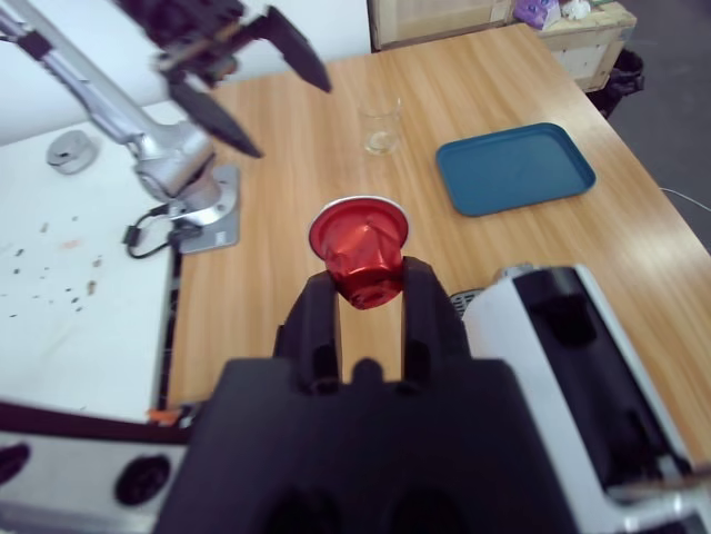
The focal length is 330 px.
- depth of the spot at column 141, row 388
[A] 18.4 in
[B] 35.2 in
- [A]
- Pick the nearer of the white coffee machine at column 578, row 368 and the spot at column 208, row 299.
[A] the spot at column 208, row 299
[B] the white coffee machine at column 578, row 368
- [B]
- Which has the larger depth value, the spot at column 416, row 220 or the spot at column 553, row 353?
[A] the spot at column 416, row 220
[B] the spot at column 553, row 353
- [A]
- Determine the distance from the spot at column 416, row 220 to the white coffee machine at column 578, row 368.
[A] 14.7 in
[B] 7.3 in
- [A]
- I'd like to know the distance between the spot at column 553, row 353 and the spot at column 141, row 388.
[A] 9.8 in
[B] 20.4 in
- [B]
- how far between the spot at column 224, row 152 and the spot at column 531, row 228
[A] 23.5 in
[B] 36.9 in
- [A]
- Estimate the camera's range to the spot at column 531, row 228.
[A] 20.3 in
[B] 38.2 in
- [A]
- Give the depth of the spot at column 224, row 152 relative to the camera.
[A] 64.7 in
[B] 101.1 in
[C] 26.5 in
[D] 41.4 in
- [C]
